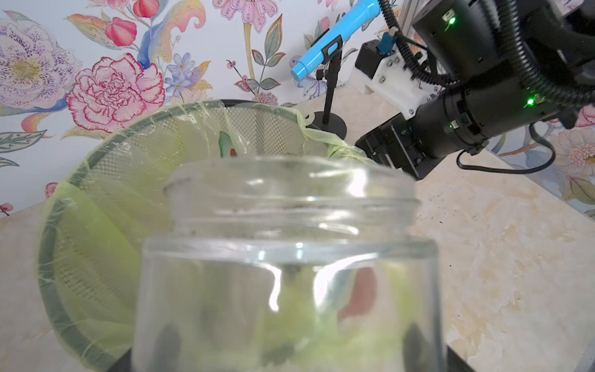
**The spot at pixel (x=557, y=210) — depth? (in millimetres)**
~576 millimetres

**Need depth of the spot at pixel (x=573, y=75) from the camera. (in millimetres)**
~175 millimetres

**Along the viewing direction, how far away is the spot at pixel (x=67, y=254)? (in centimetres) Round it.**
~18 centimetres

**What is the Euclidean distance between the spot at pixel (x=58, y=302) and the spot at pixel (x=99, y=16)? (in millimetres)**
~407 millimetres

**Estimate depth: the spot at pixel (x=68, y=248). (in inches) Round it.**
~7 inches

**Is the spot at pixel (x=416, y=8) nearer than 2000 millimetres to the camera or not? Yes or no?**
yes

